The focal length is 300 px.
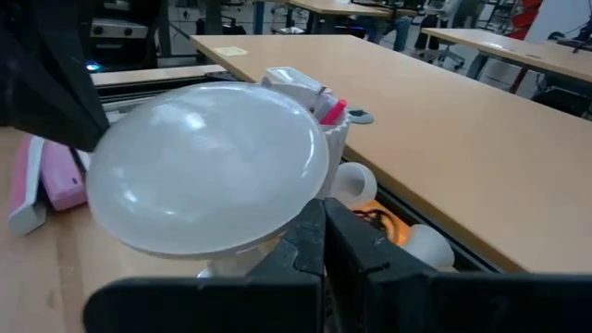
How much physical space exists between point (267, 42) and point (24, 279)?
94.7 cm

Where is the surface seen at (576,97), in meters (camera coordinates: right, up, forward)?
(1.955, 0.464, 2.059)

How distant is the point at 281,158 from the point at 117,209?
0.213 ft

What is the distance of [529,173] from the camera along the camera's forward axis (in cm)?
49.9

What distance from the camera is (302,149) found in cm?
13.0

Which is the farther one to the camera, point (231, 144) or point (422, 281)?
point (231, 144)

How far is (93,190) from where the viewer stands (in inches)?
4.53

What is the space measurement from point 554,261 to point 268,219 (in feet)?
1.28

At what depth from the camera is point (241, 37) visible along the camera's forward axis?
1023 millimetres

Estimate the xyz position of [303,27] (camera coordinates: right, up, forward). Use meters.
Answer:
(0.110, 1.709, 3.716)

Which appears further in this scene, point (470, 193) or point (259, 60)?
point (259, 60)

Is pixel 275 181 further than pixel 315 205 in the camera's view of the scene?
Yes

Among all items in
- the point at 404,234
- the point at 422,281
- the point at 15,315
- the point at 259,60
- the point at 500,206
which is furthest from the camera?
the point at 259,60

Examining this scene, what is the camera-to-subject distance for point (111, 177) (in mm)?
116

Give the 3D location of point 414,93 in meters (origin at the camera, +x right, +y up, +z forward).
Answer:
(0.309, 0.182, 0.768)

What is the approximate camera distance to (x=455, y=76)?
0.99 metres

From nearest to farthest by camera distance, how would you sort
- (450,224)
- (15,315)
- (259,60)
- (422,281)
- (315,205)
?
(422,281), (315,205), (15,315), (450,224), (259,60)

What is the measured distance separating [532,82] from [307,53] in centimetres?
241.7

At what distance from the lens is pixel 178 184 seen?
116mm

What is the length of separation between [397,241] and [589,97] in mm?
2594

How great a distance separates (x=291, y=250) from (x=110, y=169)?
9.0 cm

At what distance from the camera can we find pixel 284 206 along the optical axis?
0.12 metres

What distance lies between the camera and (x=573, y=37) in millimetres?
2264
